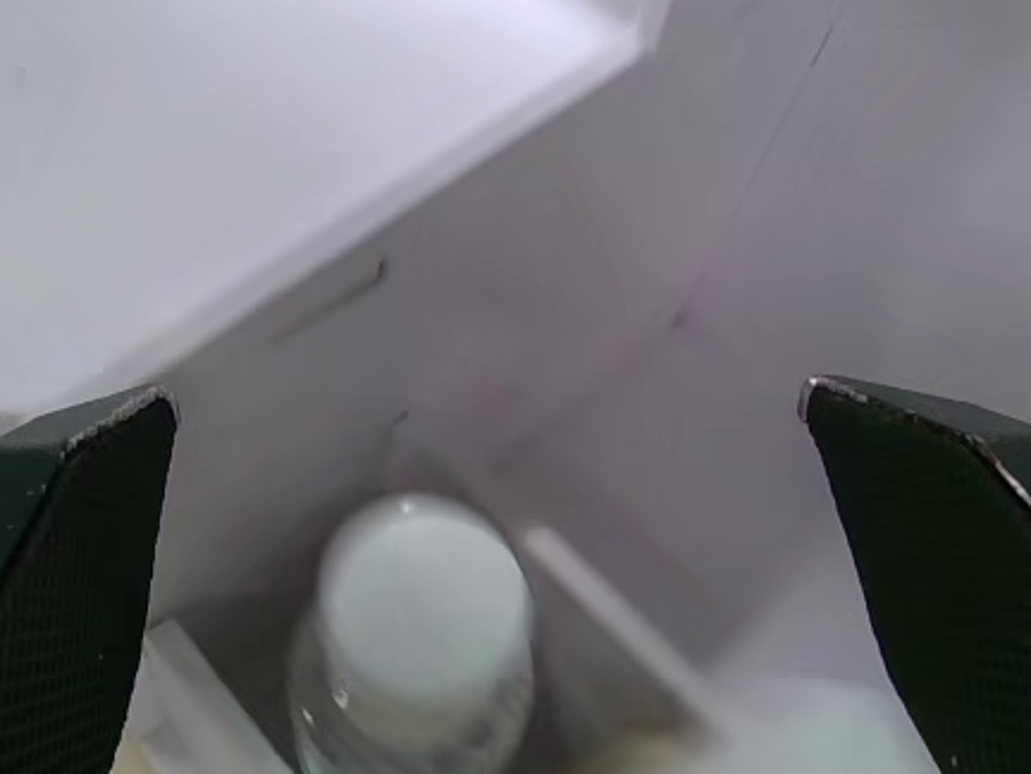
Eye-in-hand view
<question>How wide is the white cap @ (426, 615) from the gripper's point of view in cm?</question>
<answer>2.4 cm.</answer>
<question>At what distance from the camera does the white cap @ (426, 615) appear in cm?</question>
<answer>10.5 cm.</answer>
